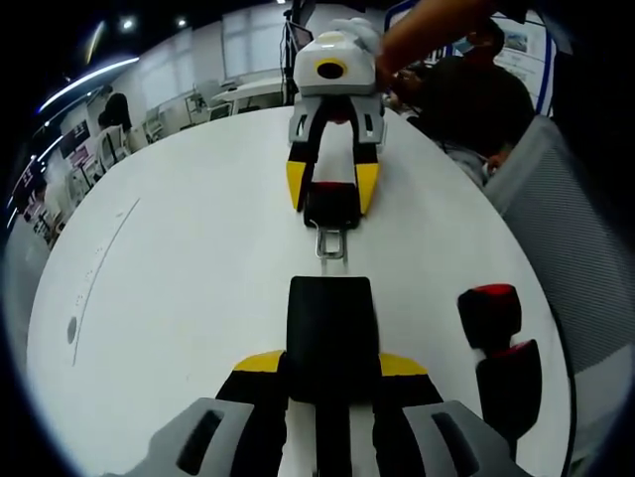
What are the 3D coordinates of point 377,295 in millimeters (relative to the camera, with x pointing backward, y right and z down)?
(-151, 36, 31)

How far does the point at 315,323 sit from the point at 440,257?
131mm

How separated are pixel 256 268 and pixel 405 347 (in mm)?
129

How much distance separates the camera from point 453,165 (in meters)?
0.29

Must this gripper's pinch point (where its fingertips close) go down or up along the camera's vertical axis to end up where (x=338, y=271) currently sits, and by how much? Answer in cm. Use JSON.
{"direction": "up", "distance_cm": 4.4}

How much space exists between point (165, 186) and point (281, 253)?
0.28 m

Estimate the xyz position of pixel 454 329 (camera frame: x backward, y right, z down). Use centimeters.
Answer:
(-13.1, 9.6, 5.7)

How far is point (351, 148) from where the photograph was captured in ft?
1.00

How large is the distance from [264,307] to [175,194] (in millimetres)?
245

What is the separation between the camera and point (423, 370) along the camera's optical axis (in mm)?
77

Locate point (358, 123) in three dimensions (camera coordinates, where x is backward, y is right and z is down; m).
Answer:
(-0.174, 0.029, -0.126)

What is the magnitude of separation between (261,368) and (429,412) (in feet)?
0.23

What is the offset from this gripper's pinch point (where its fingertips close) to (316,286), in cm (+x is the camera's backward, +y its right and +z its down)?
(-0.4, -1.1, -4.0)

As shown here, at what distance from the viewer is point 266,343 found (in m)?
0.13

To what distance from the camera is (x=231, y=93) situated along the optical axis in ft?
4.16

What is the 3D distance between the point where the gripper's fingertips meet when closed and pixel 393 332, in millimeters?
45

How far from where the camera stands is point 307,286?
0.12 metres

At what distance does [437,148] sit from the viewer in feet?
1.09

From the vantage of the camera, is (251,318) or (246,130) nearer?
(251,318)

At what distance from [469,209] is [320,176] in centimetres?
19.5

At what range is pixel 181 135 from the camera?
1.557 ft

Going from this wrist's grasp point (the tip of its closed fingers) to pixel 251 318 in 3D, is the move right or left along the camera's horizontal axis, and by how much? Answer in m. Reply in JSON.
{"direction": "left", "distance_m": 0.059}

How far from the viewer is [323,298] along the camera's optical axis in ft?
0.38

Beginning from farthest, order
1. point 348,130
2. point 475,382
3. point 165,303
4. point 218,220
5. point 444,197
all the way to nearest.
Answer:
point 348,130 > point 444,197 > point 218,220 > point 165,303 > point 475,382

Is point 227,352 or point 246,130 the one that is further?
point 246,130

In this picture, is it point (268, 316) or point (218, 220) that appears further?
point (218, 220)

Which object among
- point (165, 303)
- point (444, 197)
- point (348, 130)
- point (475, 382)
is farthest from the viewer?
point (348, 130)
